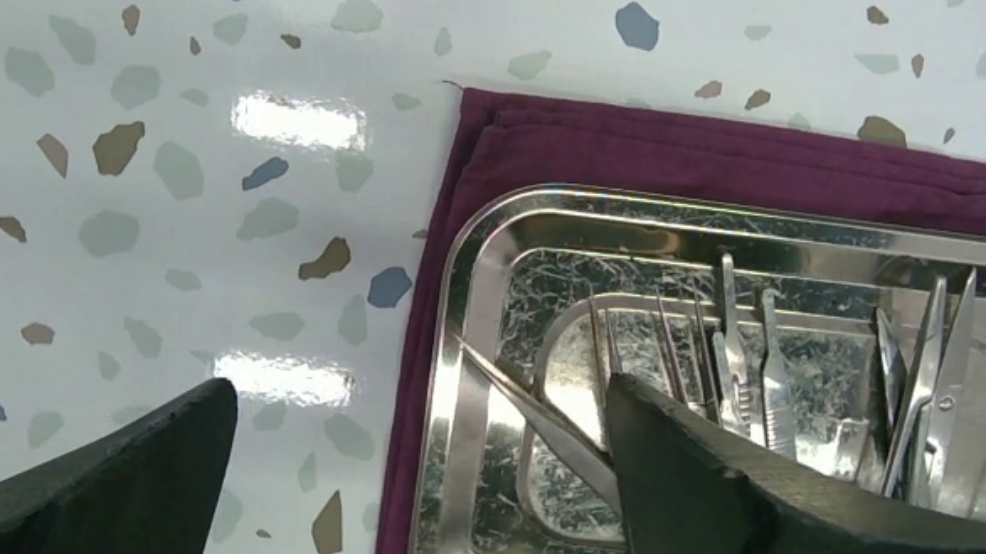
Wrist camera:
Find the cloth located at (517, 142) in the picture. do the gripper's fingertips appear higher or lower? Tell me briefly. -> In the picture, the gripper's fingertips appear lower than the cloth located at (517, 142).
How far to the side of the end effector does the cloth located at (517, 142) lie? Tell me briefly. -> Just about 27mm right.
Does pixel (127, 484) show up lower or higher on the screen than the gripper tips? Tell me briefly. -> Pixel (127, 484) is lower in the camera image.
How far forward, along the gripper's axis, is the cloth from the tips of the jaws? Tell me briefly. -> 88mm.
